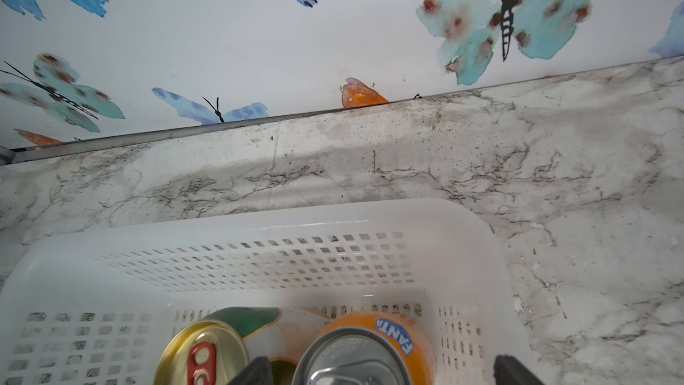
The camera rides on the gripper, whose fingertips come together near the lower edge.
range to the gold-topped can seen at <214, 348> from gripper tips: 8.5 cm
